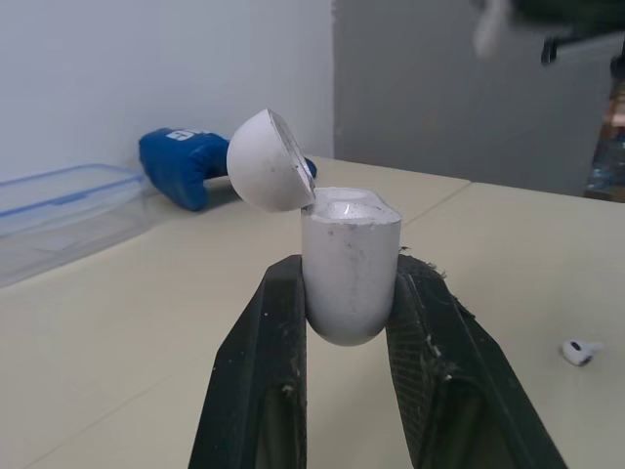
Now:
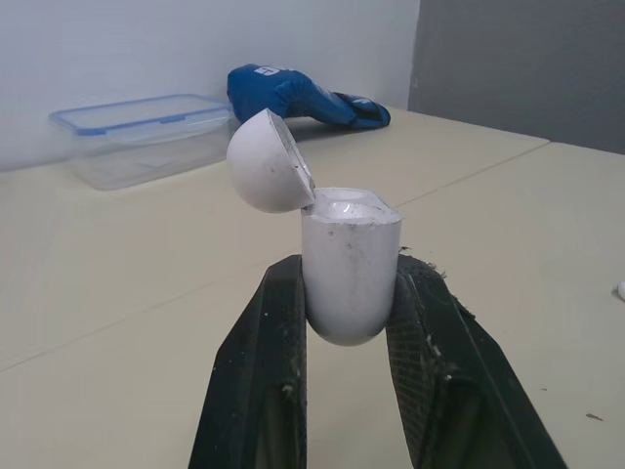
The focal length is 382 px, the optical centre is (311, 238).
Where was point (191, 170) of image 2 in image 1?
[104, 249]
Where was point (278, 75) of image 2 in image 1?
[193, 140]
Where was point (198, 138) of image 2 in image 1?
[109, 213]
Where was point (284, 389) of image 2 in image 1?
on the gripper
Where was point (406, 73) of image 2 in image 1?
[326, 125]
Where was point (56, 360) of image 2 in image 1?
out of view
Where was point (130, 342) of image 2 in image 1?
out of view
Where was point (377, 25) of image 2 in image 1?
[291, 83]
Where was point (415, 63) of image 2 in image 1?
[333, 114]
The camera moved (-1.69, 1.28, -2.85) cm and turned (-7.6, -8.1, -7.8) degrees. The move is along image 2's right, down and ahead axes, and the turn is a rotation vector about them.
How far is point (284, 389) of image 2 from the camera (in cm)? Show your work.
Match in image 1: it moves with the camera, so can't triangulate
Estimated depth ≈ 5.8 cm
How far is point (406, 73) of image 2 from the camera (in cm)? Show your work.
Match in image 1: (326, 125)
Lens distortion: small
With the camera's turn undone = (326, 125) rotated by (7.6, 8.1, 7.8) degrees = (403, 72)
Shift in x = 403 − 406 = -3 px, too small to triangulate
Estimated depth ≈ 89.1 cm
